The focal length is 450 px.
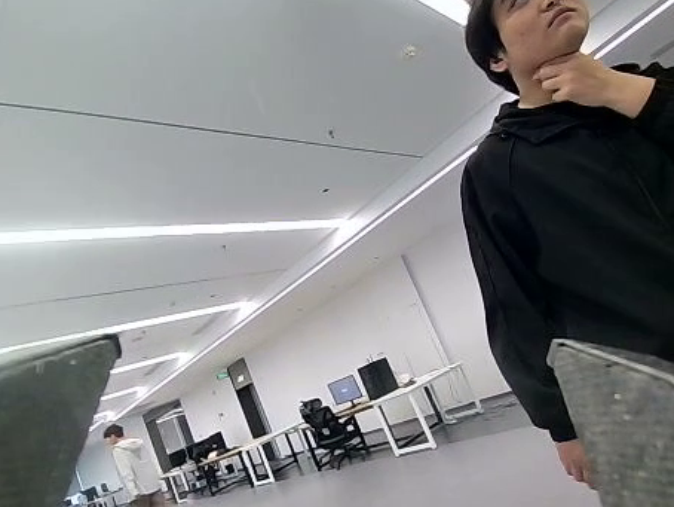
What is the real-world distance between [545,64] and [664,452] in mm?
919

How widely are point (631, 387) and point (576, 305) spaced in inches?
29.65

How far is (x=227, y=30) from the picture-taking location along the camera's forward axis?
7.545ft

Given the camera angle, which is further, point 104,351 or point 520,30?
point 520,30

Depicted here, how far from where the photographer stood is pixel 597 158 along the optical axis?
773mm

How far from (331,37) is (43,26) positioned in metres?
1.336

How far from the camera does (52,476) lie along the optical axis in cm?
7.0

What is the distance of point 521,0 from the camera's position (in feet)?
2.803

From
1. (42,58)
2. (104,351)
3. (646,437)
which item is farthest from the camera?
(42,58)

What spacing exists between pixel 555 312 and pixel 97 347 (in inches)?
31.11

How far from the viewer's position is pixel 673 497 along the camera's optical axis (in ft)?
0.185

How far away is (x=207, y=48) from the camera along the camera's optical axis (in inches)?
91.75

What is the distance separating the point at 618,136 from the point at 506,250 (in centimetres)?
25.3

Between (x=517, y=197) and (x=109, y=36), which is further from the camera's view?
(x=109, y=36)

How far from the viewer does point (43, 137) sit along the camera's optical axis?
7.735 feet

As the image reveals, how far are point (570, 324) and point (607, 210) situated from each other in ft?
0.624

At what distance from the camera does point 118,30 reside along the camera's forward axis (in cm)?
206.7

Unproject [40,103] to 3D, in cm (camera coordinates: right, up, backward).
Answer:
(-135.6, 67.5, -219.5)

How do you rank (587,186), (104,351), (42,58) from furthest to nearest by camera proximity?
1. (42,58)
2. (587,186)
3. (104,351)

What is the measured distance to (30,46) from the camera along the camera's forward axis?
1.961 meters

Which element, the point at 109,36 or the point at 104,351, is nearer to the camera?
the point at 104,351

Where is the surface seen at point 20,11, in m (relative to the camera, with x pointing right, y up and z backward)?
(-1.189, 0.897, -1.835)

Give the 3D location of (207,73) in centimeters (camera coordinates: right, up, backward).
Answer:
(-66.1, 89.9, -246.1)
